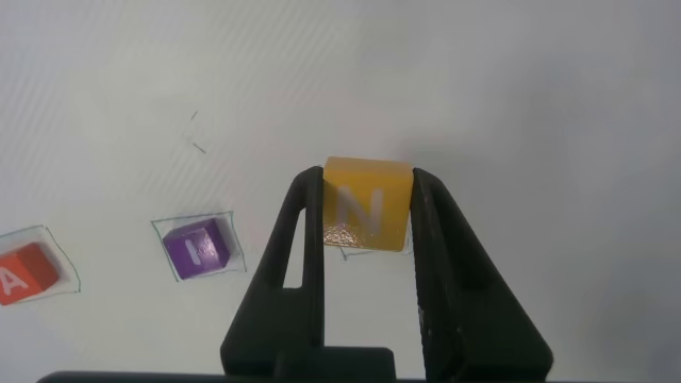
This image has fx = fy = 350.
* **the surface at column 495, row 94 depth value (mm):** 208
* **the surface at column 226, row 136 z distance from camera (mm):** 205
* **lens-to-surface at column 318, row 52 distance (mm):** 195
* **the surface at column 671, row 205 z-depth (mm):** 236
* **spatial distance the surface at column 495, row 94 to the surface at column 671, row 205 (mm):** 155
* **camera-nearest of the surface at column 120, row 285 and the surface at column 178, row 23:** surface at column 178, row 23
